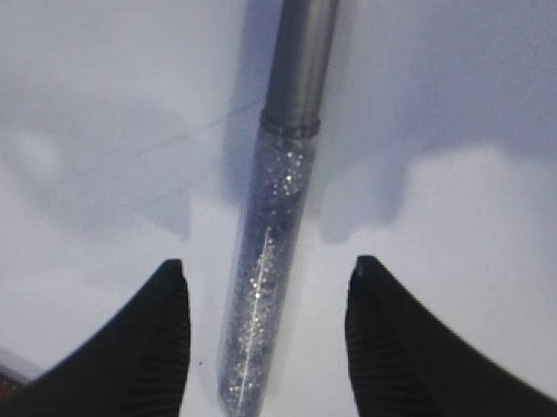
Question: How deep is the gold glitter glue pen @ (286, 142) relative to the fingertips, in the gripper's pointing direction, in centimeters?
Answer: 1.4 cm

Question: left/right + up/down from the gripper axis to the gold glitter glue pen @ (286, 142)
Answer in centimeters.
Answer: 0.5 cm to the right / 2.6 cm up

